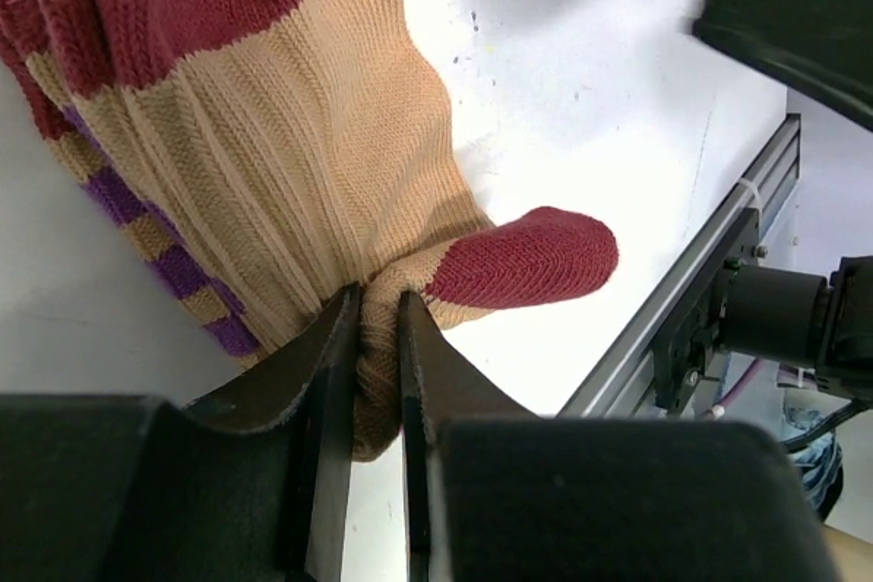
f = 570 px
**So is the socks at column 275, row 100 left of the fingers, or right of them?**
Left

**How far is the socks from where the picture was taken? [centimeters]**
12 centimetres

